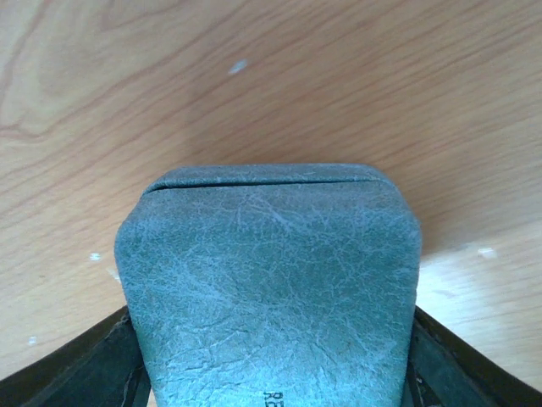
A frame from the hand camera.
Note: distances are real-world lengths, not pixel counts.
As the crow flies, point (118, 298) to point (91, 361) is 0.095 meters.
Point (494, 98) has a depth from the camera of 0.079 meters.
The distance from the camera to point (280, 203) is 0.069 meters.
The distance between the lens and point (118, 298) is 0.149 meters.
